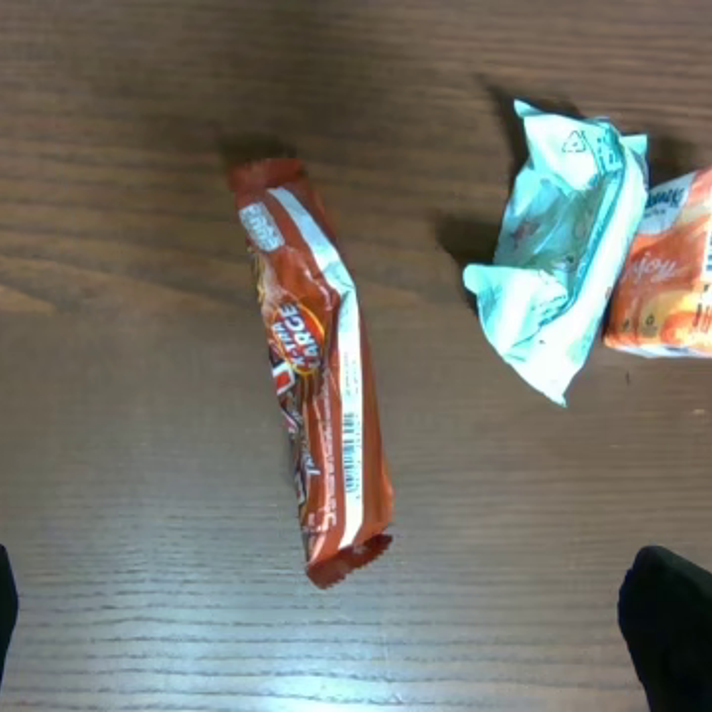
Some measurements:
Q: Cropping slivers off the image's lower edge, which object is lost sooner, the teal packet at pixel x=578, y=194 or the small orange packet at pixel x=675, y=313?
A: the small orange packet
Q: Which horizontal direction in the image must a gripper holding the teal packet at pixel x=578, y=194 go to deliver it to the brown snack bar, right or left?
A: left
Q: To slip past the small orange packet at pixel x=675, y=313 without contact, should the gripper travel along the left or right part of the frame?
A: left
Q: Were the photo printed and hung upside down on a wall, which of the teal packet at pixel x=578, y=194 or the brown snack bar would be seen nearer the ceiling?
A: the brown snack bar
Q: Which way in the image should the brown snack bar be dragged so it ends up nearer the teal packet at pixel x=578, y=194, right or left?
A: right
